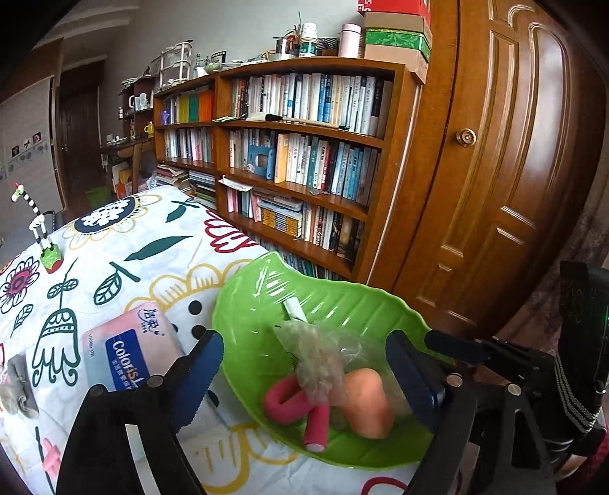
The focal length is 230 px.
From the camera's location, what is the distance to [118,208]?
14.60 inches

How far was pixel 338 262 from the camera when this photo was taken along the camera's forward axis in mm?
961

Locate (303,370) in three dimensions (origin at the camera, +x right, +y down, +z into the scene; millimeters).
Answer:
(-2, 67, 146)

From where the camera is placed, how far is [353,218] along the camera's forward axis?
0.862m

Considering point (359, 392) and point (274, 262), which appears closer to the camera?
point (359, 392)

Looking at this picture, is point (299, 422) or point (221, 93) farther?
point (221, 93)

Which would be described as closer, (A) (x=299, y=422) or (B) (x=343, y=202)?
(A) (x=299, y=422)

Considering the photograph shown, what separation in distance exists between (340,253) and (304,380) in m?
0.854

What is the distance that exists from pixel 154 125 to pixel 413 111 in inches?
63.76

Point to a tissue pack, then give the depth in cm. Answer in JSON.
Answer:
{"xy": [126, 358], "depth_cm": 12.5}

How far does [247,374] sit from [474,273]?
0.999 meters

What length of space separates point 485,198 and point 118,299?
103.4 cm

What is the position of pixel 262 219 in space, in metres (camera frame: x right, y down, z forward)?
(-0.221, -0.244, 1.143)

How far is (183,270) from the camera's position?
276mm

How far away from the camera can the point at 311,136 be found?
2.589ft

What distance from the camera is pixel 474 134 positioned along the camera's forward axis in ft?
1.779

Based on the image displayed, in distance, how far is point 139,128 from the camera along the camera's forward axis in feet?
4.774

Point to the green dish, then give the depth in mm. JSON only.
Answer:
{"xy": [266, 304], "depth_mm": 235}

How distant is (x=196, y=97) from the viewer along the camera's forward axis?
100.0 centimetres
